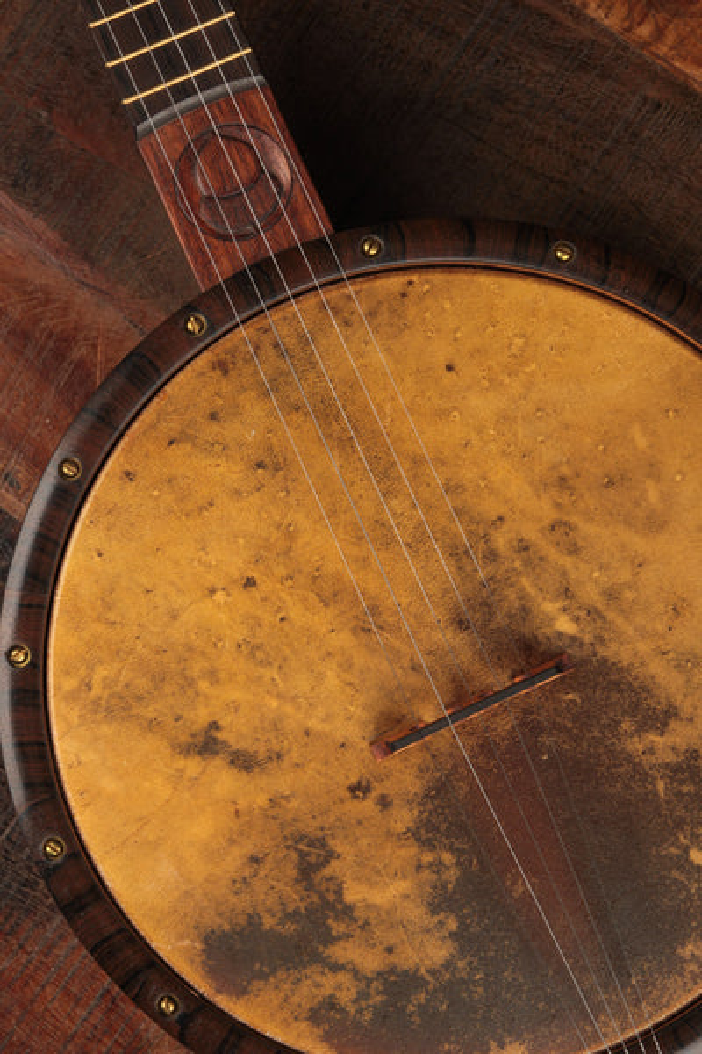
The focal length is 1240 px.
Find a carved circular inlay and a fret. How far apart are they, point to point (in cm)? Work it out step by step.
Carved circular inlay: at (232, 181), depth ≈ 45.1 cm
Fret: at (186, 76), depth ≈ 45.3 cm
Offset across the image ≈ 4.2 cm
Depth offset = 45.3 - 45.1 = 0.2 cm
Straight-line distance = sqrt(offset across the image^2 + depth offset^2) = sqrt(4.2^2 + 0.2^2) = 4.2 cm
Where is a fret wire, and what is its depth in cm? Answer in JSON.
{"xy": [169, 39], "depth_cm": 45.5}
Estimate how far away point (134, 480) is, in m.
0.44
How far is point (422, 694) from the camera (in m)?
0.44
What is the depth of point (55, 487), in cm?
43.3
